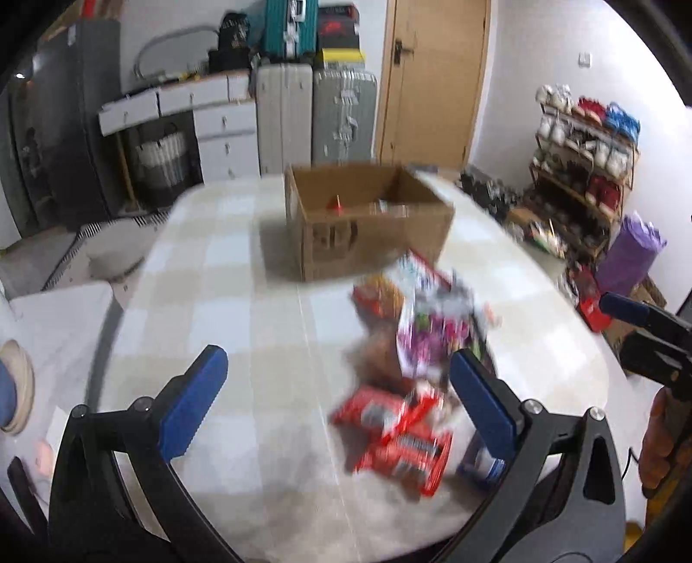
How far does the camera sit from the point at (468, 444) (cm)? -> About 19.6cm.
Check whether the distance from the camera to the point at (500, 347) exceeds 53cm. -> No.
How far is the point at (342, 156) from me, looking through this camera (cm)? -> Close to 148.0cm.
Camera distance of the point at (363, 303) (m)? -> 0.323m or so.
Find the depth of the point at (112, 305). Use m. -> Close to 0.389m.
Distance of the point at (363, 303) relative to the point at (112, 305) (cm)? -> That's roughly 48.6cm.
